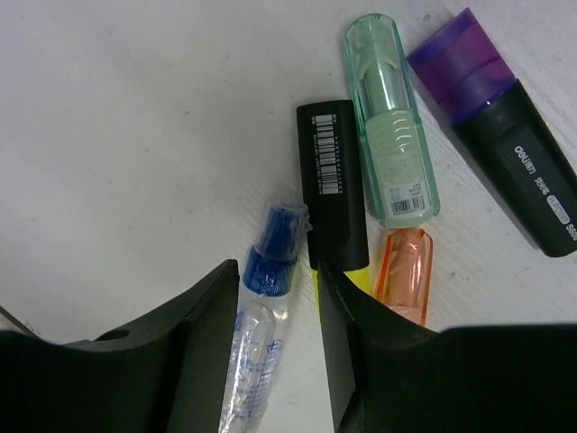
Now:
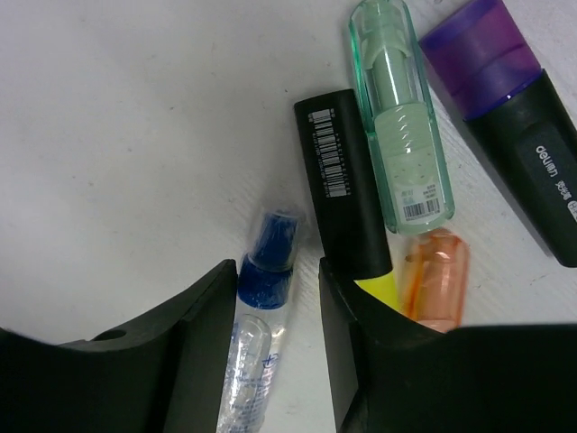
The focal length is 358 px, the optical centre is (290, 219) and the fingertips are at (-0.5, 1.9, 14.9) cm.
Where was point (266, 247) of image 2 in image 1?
[271, 239]
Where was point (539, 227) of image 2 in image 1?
[522, 221]
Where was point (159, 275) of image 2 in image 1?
[170, 268]
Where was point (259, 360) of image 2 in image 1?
[263, 345]
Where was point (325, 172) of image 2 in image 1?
[320, 171]
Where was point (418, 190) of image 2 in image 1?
[404, 188]
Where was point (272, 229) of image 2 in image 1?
[277, 222]
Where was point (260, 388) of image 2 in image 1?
[263, 373]
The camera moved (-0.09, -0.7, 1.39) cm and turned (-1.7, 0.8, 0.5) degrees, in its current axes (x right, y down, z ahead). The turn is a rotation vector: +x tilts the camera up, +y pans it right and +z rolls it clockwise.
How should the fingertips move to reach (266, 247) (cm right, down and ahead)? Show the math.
In image 1: (271, 239)
Lens distortion: small
With the camera's turn undone = (271, 239) rotated by (1.7, -0.8, -0.5) degrees = (266, 229)
Disparity in y = 229 - 247 = -18 px
Pixels from centre = 229 - 219 = 10 px
Depth = (focal length × move down - pixels from centre × move ahead) / disparity = (358 × (-0.7) - 10 × 1.39) / (-18) = (-250.6 - 13.9) / (-18) = -264.5 / (-18) = 14.7 cm
Right of the camera = (x - centre x) × depth / focal length = (266 - 290) × 14.7 / 358 = -1.0 cm
Down from the camera = (y - centre y) × depth / focal length = (247 - 219) × 14.7 / 358 = 1.1 cm
Offset = (right, down, depth) - fingertips = (-1.0, 1.1, 14.7) - (-0.5, 1.9, 14.9) = (-0.5, -0.8, -0.2) cm
Between the fingers? yes
